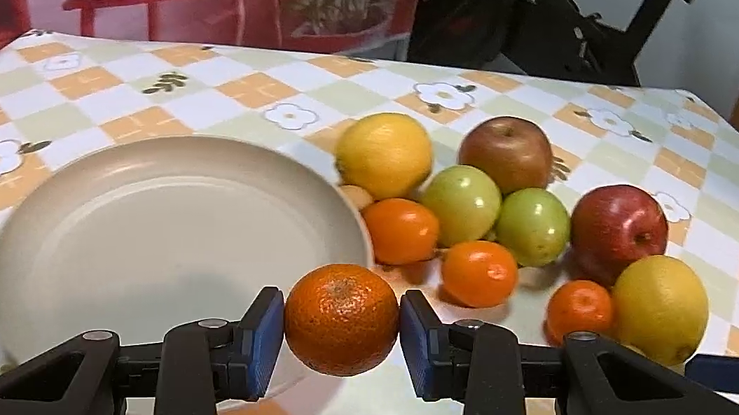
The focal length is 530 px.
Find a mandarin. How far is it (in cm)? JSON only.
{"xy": [342, 318], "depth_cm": 14.7}
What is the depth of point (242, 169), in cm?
31.9
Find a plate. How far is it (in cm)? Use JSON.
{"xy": [125, 222], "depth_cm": 28.1}
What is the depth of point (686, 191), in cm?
39.2
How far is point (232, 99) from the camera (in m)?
0.428
